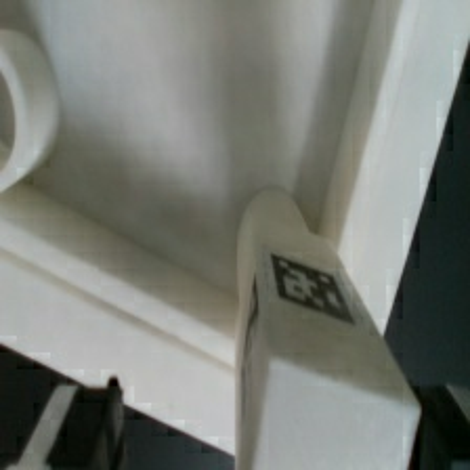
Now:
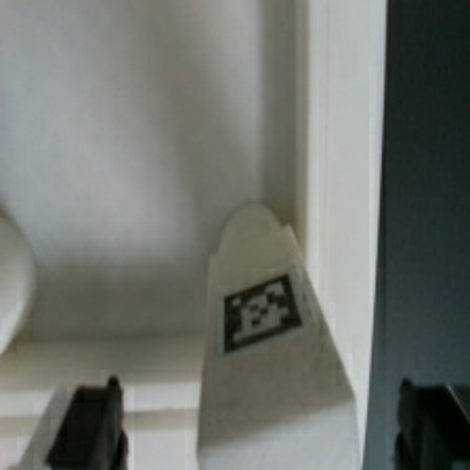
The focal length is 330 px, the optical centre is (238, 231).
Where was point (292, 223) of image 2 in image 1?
[313, 233]
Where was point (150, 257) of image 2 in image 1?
[176, 180]
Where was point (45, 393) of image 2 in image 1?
[55, 246]
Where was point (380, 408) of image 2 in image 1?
hidden
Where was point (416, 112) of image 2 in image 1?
[439, 205]
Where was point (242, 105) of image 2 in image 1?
[294, 96]
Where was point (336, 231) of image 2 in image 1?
[361, 266]
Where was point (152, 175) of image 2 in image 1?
[196, 103]
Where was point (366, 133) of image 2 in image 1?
[406, 195]
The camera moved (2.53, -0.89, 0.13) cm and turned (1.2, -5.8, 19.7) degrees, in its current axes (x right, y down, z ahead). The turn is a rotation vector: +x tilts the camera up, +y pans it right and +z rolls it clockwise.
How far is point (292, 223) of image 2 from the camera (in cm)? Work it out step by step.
Match in image 1: (313, 233)
Lens distortion: small
With the camera's turn undone = (313, 233) rotated by (-1.2, 5.8, -19.7) degrees = (346, 208)
Shift in x = 346 − 292 = 54 px
Pixels from centre = 346 − 238 = 108 px
Depth = (focal length × move right − pixels from centre × move ahead) ÷ shift = (330 × 2.53 − 108 × 0.13) ÷ 54 = (834.9 − 14.04) ÷ 54 = 820.86 ÷ 54 = 15.2 cm
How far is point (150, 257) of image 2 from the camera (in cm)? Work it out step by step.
Match in image 1: (176, 180)
Lens distortion: small, but non-square pixels can throw off triangulation
Depth ≈ 15.3 cm
